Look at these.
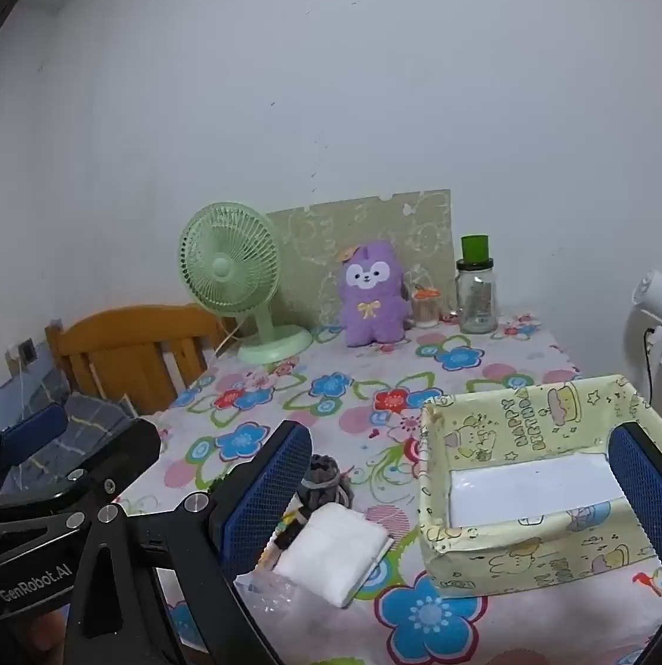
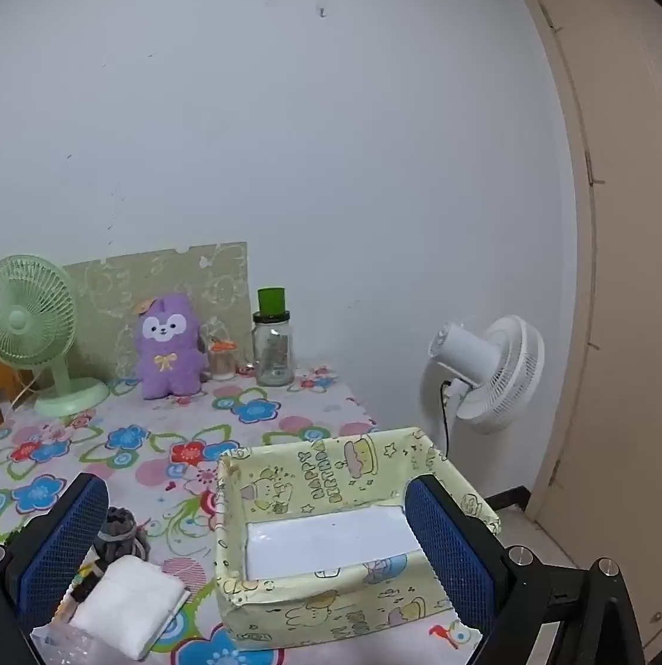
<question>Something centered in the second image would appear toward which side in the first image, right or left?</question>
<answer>right</answer>
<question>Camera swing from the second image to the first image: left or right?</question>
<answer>left</answer>
